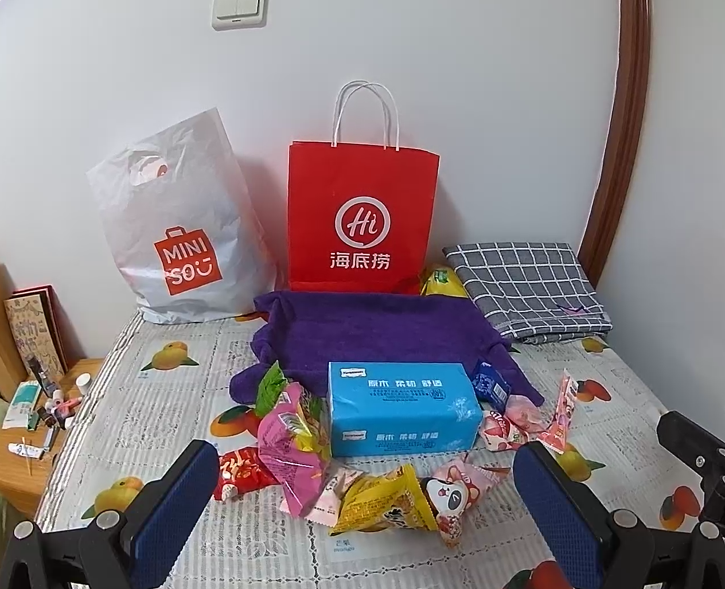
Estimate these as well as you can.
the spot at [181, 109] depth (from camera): 48.5cm
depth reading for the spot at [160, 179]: 39.2cm
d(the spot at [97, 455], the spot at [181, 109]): 53.3cm
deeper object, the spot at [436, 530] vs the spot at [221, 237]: the spot at [221, 237]
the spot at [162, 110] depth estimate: 47.7cm
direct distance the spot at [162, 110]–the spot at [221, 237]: 28.2cm
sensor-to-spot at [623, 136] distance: 58.0cm
